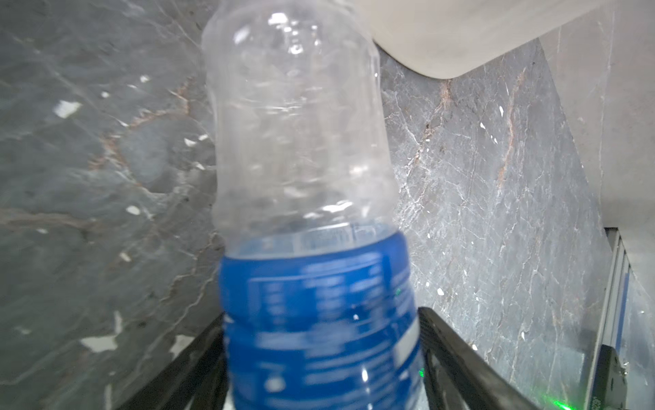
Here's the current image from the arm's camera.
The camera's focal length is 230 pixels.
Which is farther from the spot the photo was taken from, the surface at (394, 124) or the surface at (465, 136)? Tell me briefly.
the surface at (465, 136)
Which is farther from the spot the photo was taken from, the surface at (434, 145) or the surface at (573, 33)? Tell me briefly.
the surface at (573, 33)
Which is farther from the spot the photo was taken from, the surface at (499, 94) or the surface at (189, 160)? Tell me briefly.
the surface at (499, 94)
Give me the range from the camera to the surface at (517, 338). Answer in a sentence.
I'd say 207 mm.
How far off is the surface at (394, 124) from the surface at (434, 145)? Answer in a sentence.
That's roughly 43 mm.
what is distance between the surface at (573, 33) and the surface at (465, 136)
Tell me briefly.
~328 mm
